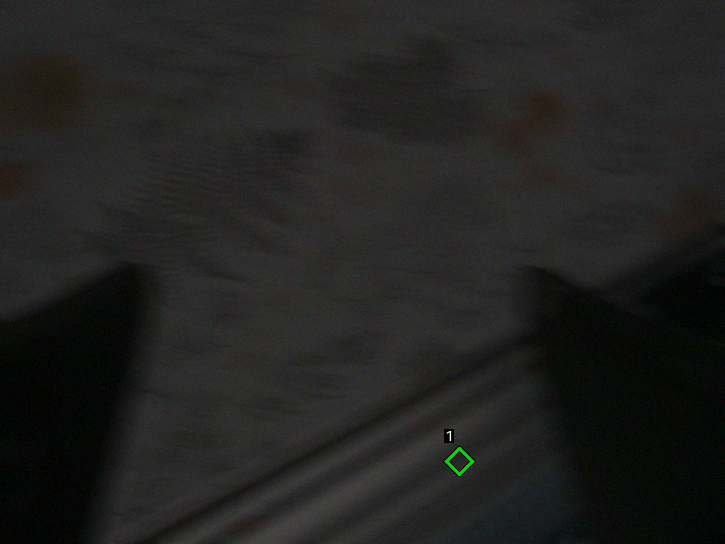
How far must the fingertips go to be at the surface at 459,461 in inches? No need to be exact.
13
